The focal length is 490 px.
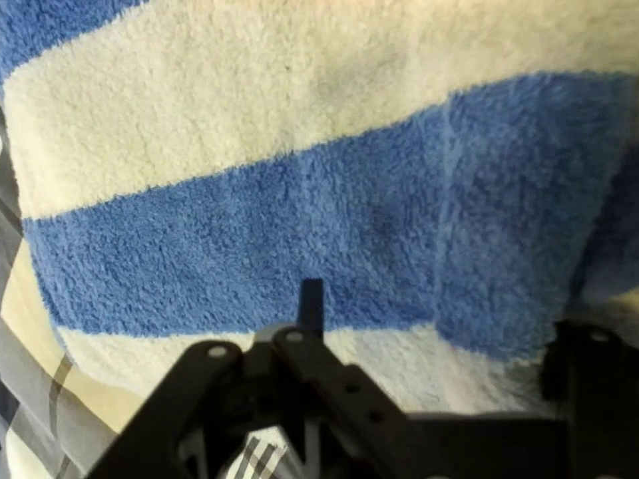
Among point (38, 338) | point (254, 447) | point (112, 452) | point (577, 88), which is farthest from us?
point (38, 338)

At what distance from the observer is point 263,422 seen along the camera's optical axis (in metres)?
0.12

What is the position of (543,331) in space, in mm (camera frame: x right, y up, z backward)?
(61, -25, -132)

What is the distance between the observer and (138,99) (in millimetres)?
210

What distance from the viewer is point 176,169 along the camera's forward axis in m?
0.21

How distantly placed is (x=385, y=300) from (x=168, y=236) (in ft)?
0.35

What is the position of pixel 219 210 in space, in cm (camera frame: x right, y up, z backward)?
(-4.2, 1.2, -20.6)

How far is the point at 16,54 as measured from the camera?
0.23m

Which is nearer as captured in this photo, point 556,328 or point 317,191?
point 556,328

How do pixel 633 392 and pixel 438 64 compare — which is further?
pixel 438 64

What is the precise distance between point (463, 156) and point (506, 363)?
6.3 cm

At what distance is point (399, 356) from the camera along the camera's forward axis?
0.18 metres

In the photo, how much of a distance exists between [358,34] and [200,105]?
72 mm

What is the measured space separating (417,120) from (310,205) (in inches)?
2.00

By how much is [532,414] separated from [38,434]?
0.44 m

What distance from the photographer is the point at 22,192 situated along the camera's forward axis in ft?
0.90

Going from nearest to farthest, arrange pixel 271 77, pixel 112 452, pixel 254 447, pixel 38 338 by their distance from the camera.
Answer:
pixel 112 452 → pixel 271 77 → pixel 254 447 → pixel 38 338

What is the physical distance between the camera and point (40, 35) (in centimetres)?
22.0

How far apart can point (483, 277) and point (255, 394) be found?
0.07 meters

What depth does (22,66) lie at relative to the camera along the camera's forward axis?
0.759 feet

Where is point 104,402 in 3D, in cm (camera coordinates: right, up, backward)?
(-15.3, -11.7, -35.0)

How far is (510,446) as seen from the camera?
8.6 centimetres

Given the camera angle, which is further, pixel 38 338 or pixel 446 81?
pixel 38 338
